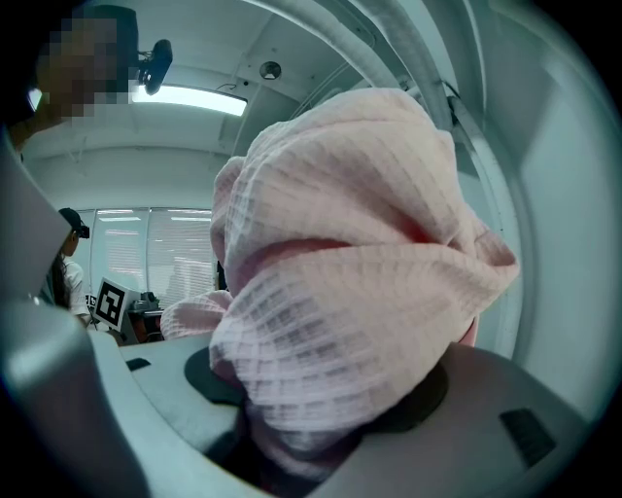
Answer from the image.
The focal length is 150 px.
The camera is separated from the spot at 190,208 by 6 feet.
From the look of it, the spot at 178,217 is 6 feet from the camera.
In this image, the depth of the spot at 227,156 is roughly 7 feet.
The spot at 199,212 appears at a camera distance of 7 feet.
The estimated depth of the spot at 225,132 from the camera is 6 feet.
The estimated depth of the spot at 208,187 from the camera is 7 feet.
In camera coordinates, the spot at 207,150 has a depth of 6 feet.
